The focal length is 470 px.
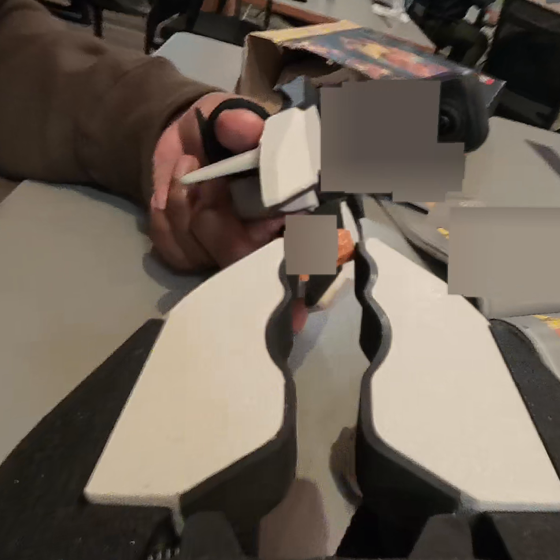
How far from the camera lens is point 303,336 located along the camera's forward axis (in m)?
0.282

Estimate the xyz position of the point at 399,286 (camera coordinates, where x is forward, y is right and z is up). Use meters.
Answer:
(0.104, 0.028, -0.001)

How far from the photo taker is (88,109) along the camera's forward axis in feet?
1.025

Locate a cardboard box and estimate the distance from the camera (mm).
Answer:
[344, 55], 527 mm

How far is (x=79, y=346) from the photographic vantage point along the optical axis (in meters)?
0.248

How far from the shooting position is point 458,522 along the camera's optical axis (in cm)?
5.9

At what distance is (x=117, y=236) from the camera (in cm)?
31.9

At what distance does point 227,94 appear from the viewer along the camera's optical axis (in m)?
0.288

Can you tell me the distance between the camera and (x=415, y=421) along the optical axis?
73 mm

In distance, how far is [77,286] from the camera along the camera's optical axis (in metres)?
0.278
